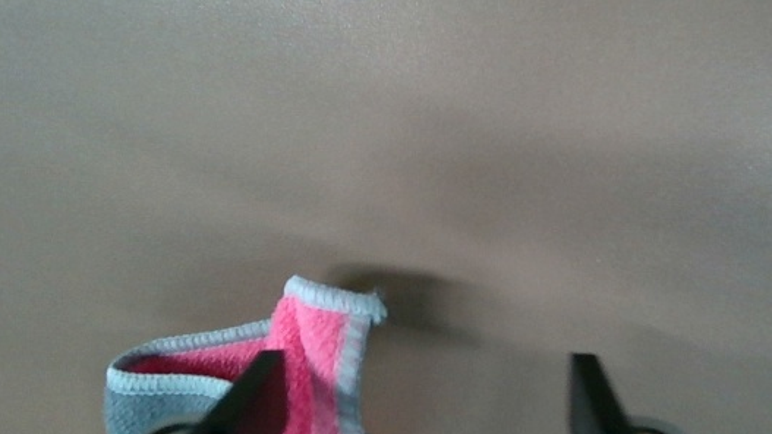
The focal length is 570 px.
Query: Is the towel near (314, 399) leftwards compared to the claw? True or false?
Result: True
